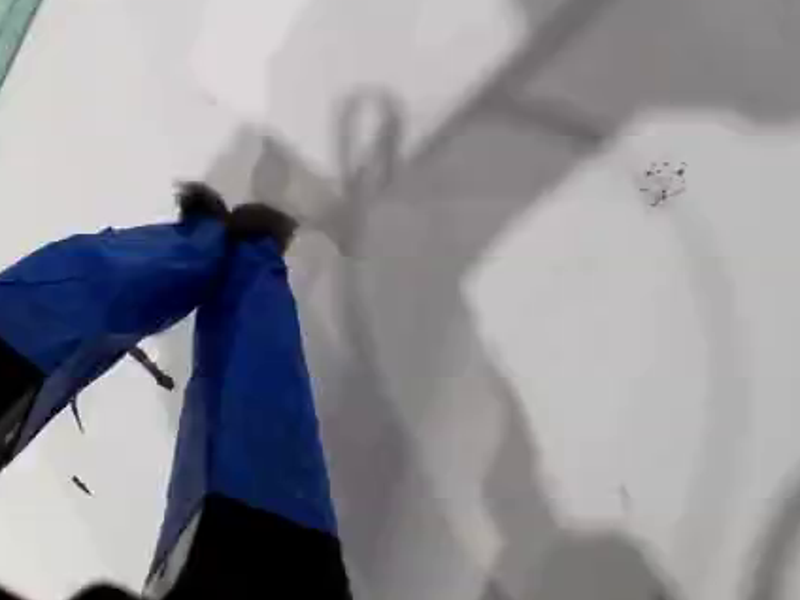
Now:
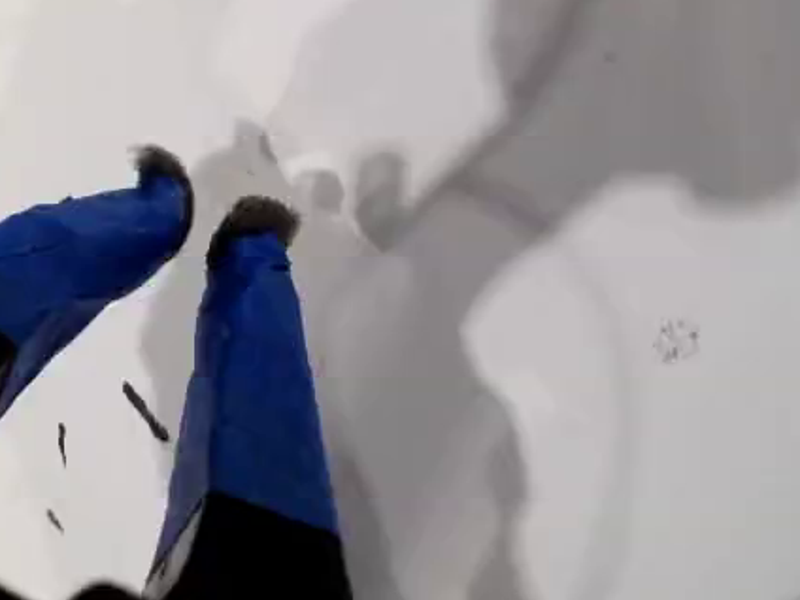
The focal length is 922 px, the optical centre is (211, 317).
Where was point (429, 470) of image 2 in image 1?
[429, 364]
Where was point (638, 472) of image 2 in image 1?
[642, 328]
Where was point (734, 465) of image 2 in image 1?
[743, 302]
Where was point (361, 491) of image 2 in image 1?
[365, 398]
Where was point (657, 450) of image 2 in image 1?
[659, 300]
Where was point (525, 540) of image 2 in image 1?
[536, 420]
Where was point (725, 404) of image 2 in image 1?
[724, 238]
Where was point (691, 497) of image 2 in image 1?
[701, 345]
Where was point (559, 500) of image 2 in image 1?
[564, 373]
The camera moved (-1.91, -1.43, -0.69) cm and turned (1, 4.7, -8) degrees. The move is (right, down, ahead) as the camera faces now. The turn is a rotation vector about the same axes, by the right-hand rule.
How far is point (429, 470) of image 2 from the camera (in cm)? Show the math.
In image 1: (429, 364)
Lens distortion: small
Without the rotation = (429, 364) rotated by (-1, -4.7, 8) degrees = (341, 404)
Parallax in x = 341 − 429 = -88 px
Pixels from centre = 341 − 211 = 130 px
Depth = (focal length × move right − pixels from centre × move ahead) / parallax = (922 × (-1.91) − 130 × (-0.69)) / (-88) = (-1761.02 − (-89.7)) / (-88) = -1671.32 / (-88) = 19.0 cm
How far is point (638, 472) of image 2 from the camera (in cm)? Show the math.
In image 1: (642, 328)
Lens distortion: small
Without the rotation = (642, 328) rotated by (-1, -4.7, 8) degrees = (547, 396)
Parallax in x = 547 − 638 = -91 px
Pixels from centre = 547 − 211 = 336 px
Depth = (focal length × move right − pixels from centre × move ahead) / parallax = (922 × (-1.91) − 336 × (-0.69)) / (-91) = (-1761.02 − (-231.84)) / (-91) = -1529.18 / (-91) = 16.8 cm
